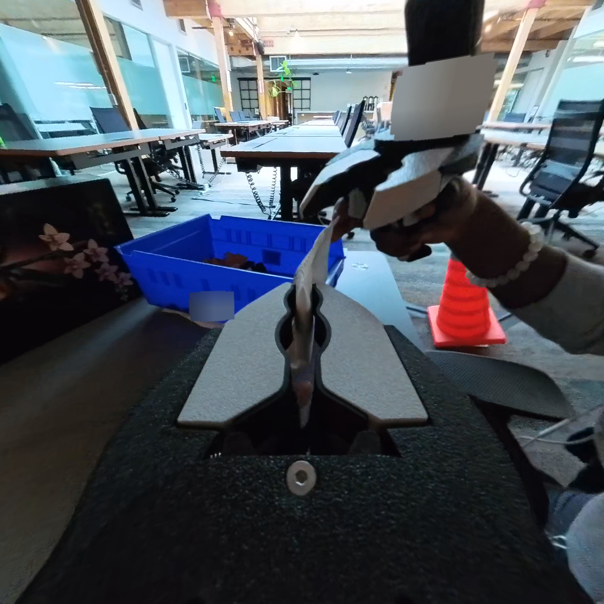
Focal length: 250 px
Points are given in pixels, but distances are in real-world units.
Q1. Please compute the straight-line distance between the spot at pixel 379,329 and the spot at pixel 394,160.
A1. 169 mm.

Q2. Please compute the straight-line distance between the spot at pixel 498,9 and the spot at pixel 321,362.
A2. 7856 mm.

Q3. Please compute the straight-line distance between the spot at pixel 601,184 and the spot at pixel 132,400.
A3. 2846 mm.

Q4. Tell me the distance from the viewpoint to the spot at pixel 321,362.
A4. 80 mm.

